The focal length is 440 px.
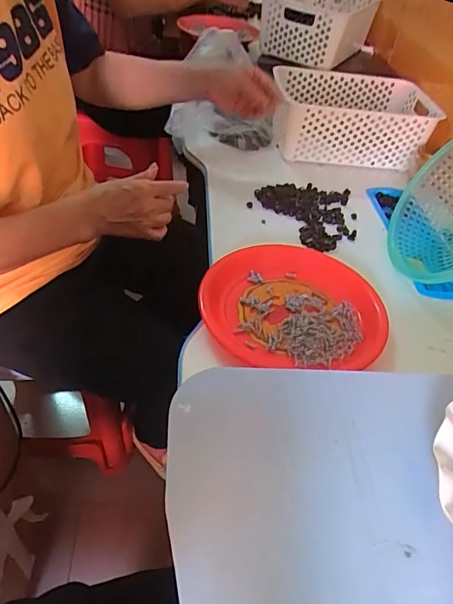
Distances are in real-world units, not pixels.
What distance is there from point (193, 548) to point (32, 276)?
476mm

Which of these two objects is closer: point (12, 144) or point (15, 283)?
point (12, 144)

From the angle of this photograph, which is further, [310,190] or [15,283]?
[310,190]

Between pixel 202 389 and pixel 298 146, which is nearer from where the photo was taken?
pixel 202 389

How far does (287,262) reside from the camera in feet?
2.017

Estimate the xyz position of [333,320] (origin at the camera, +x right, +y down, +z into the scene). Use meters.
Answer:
(0.134, 0.023, 0.554)

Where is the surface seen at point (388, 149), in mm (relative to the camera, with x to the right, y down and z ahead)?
(296, -278, 823)

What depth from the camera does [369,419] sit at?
1.245 feet

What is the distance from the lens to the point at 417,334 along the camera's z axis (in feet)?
1.848

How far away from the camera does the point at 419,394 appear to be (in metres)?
0.400

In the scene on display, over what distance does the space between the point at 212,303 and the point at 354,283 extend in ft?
0.611

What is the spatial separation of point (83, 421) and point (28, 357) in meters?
0.614

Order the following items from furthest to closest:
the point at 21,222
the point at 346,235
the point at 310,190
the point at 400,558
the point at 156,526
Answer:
the point at 156,526 > the point at 310,190 > the point at 346,235 > the point at 21,222 > the point at 400,558

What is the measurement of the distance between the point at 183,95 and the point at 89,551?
2.947ft

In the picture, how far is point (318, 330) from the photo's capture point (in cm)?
53.3

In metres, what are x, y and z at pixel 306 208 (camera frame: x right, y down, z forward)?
(0.129, -0.149, 0.719)

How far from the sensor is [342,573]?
0.298 meters

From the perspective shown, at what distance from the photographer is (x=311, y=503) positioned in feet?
1.081

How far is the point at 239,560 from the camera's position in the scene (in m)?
0.298

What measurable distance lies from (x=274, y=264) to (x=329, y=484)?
334mm

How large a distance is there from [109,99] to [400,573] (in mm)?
778

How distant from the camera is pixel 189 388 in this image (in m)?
0.381

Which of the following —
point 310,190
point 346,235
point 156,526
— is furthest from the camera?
point 156,526
